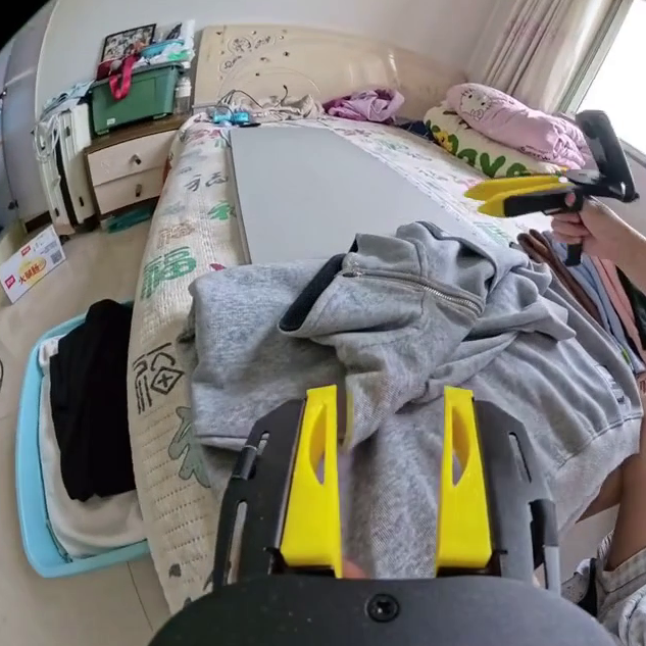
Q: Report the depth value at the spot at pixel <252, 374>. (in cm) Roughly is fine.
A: 27 cm
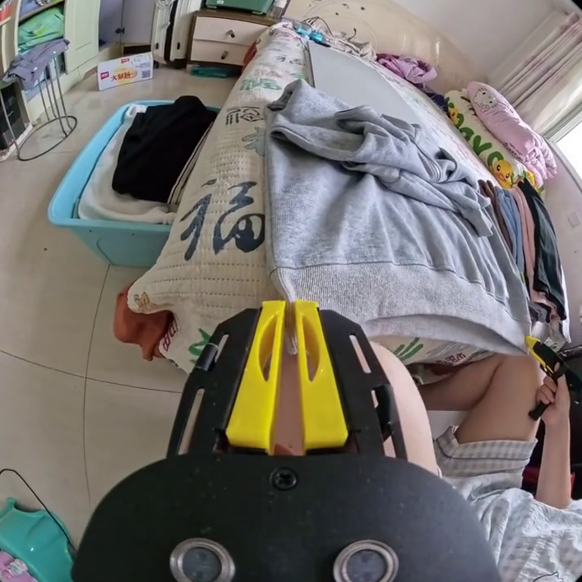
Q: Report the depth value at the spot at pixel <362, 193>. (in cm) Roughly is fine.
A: 31 cm
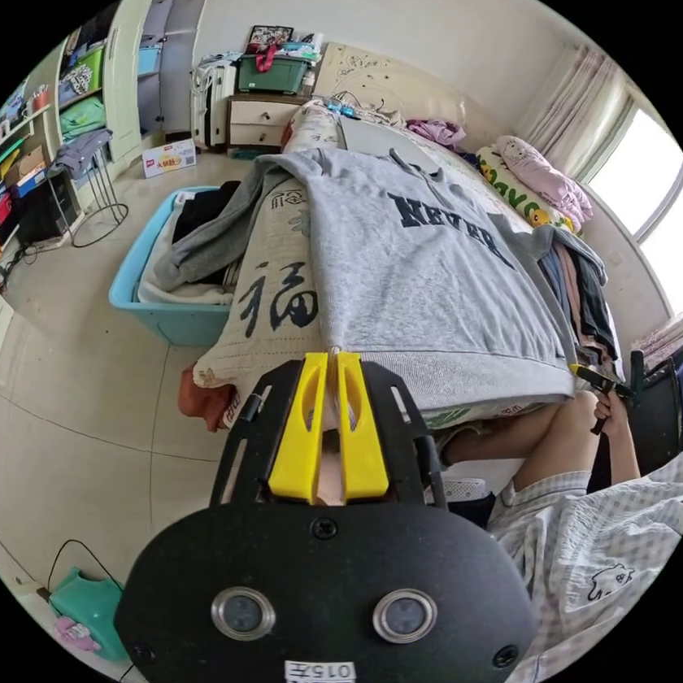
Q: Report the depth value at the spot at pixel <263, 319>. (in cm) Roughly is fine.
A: 28 cm
